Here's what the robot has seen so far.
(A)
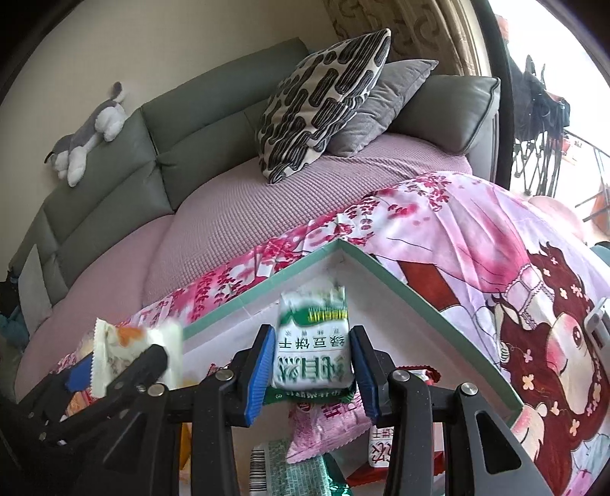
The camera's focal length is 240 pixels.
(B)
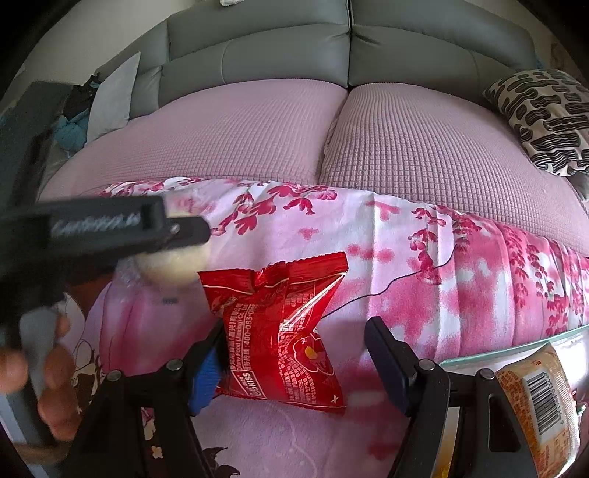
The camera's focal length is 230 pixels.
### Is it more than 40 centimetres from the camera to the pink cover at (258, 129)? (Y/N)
N

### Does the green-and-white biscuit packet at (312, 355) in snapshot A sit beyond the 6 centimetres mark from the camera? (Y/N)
Y

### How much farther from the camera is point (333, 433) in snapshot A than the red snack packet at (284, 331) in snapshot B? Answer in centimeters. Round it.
2 centimetres

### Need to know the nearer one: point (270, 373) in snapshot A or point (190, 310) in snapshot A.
point (270, 373) in snapshot A

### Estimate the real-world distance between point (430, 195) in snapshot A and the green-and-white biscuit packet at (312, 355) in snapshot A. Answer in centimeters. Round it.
30 centimetres

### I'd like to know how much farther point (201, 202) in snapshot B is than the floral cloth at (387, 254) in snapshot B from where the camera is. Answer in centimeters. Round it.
5 centimetres

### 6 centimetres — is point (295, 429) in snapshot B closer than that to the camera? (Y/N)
N

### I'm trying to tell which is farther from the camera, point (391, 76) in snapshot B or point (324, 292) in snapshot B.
point (391, 76) in snapshot B

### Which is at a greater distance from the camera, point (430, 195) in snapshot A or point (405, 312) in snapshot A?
point (430, 195) in snapshot A

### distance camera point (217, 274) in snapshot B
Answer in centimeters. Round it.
10 centimetres

